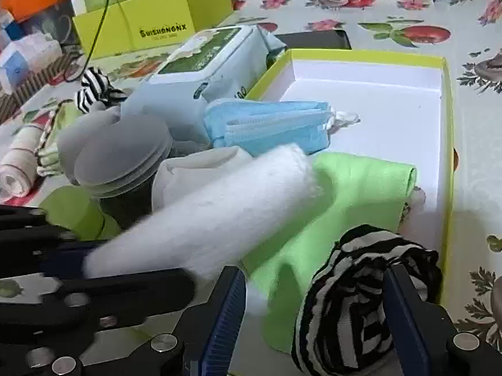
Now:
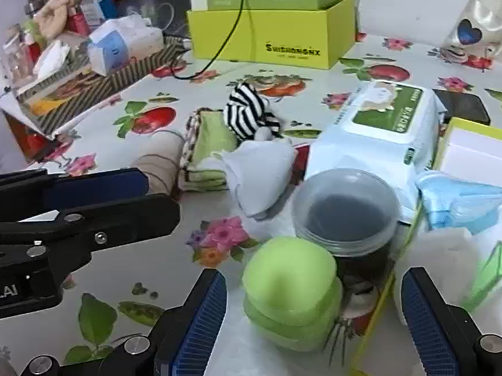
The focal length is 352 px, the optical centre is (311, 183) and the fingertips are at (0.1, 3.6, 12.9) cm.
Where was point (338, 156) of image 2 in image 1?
[140, 108]
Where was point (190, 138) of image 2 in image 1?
[47, 128]
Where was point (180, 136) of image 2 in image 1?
[40, 128]
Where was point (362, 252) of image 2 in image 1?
[123, 188]
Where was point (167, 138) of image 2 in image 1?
[27, 132]
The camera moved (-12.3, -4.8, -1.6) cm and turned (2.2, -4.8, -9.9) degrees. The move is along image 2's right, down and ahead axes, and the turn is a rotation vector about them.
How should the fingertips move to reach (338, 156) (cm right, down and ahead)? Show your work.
In image 1: (140, 108)
Lens distortion: too large to triangulate
Depth ≈ 27.8 cm
Right of the camera = (x − centre x) × depth ÷ focal length = (338 − 311) × 27.8 ÷ 352 = 2.1 cm
Down from the camera = (y − centre y) × depth ÷ focal length = (156 − 183) × 27.8 ÷ 352 = -2.1 cm
From the fingertips = (right, down, depth) − fingertips = (2.1, -2.1, 27.8) − (0.1, 3.6, 12.9) = (2.0, -5.7, 14.9) cm
Between the fingers? no
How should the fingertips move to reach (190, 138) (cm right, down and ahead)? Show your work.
In image 1: (47, 128)
Lens distortion: too large to triangulate
Depth ≈ 33.8 cm
Right of the camera ≈ -12.2 cm
Down from the camera ≈ -4.5 cm
From the fingertips = (right, down, depth) − fingertips = (-12.2, -4.5, 33.8) − (0.1, 3.6, 12.9) = (-12.3, -8.1, 20.9) cm
Between the fingers? no
